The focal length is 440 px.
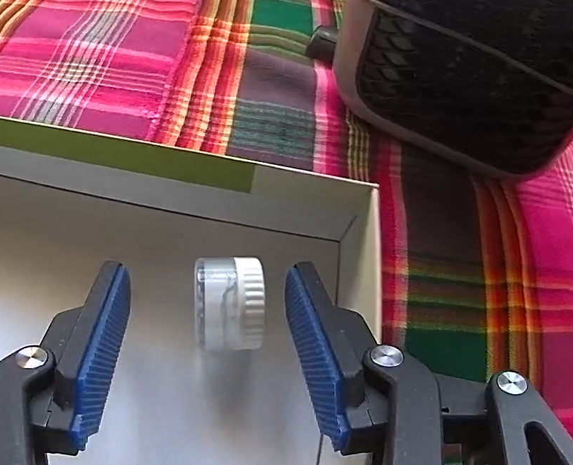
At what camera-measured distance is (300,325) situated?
109 mm

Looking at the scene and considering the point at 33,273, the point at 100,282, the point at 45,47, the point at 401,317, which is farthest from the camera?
the point at 45,47

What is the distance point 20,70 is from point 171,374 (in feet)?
0.528

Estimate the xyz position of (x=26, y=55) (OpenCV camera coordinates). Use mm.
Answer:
(-129, -87, 178)

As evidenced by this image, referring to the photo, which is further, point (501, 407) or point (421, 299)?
point (421, 299)

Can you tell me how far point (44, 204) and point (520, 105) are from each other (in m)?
0.183

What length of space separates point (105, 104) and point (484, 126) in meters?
0.160

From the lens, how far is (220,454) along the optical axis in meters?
0.116

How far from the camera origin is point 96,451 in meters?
0.108

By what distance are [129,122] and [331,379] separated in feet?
0.446

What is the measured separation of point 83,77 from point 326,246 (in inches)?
5.27

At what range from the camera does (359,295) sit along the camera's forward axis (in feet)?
0.409

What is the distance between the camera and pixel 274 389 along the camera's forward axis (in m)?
0.128

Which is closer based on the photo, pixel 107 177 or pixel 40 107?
pixel 107 177

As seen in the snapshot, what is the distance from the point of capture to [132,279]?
135mm

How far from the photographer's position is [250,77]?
19.5 centimetres

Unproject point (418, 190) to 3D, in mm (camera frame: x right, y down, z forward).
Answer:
(56, -16, 180)

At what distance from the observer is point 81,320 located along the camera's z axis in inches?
3.47

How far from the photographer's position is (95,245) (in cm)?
13.8

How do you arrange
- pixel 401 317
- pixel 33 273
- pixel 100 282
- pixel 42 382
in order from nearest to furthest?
pixel 42 382 → pixel 100 282 → pixel 33 273 → pixel 401 317

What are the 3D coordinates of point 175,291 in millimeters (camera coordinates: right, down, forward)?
(-35, 20, 137)

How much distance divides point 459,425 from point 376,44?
0.427ft

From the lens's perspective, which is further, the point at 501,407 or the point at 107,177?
the point at 107,177
